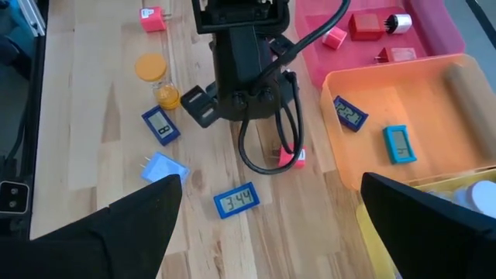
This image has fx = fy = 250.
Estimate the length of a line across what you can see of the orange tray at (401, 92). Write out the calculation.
Actual size ≈ 19.2 cm
Edge pixels: (399, 63), (417, 180)
Size in pixels = √((417 - 399)² + (180 - 63)²) = 118 px
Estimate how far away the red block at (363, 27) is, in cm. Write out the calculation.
Actual size ≈ 6.4 cm
Edge pixels: (349, 27), (384, 27)
Size in pixels = 384 - 349 = 35 px
Distance = focal length × actual size / size in pixels = 250 × 6.4 / 35 = 45.7 cm
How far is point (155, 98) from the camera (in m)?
0.418
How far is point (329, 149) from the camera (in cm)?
41.8
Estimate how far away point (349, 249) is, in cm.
36.7
